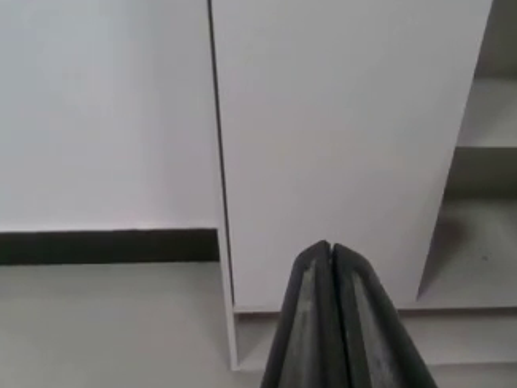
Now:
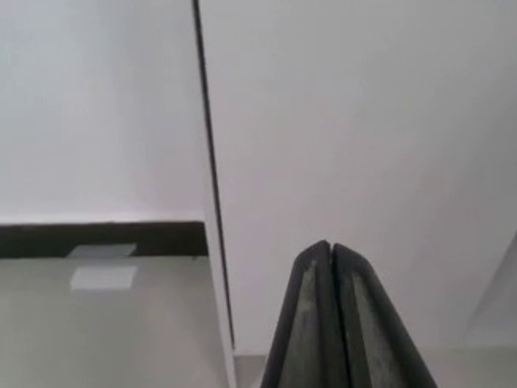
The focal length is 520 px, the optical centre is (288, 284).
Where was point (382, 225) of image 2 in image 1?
[340, 185]
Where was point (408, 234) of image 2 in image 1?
[361, 194]
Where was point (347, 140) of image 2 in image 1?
[308, 113]
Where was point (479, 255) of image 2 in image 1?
[419, 213]
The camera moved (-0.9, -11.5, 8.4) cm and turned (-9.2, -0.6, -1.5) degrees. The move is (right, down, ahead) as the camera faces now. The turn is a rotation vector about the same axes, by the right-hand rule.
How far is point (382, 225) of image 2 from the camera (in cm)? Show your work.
Same point in image 1: (340, 185)
Lens distortion: small
With the camera's turn undone = (340, 185) rotated by (9.2, 0.6, 1.5) degrees = (352, 96)
Disparity in y = 96 - 225 = -129 px
Pixels from centre = 96 - 284 = -188 px
Depth = (focal length · move down - pixels from centre · move ahead) / disparity = (520 · (-11.5) - (-188) · 8.4) / (-129) = (-5980 - (-1579.2)) / (-129) = -4400.8 / (-129) = 34.1 cm
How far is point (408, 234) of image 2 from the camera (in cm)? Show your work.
Same point in image 1: (361, 194)
Lens distortion: small
With the camera's turn undone = (361, 194) rotated by (9.2, 0.6, 1.5) degrees = (373, 107)
Disparity in y = 107 - 234 = -127 px
Pixels from centre = 107 - 284 = -177 px
Depth = (focal length · move down - pixels from centre · move ahead) / disparity = (520 · (-11.5) - (-177) · 8.4) / (-127) = (-5980 - (-1486.8)) / (-127) = -4493.2 / (-127) = 35.4 cm
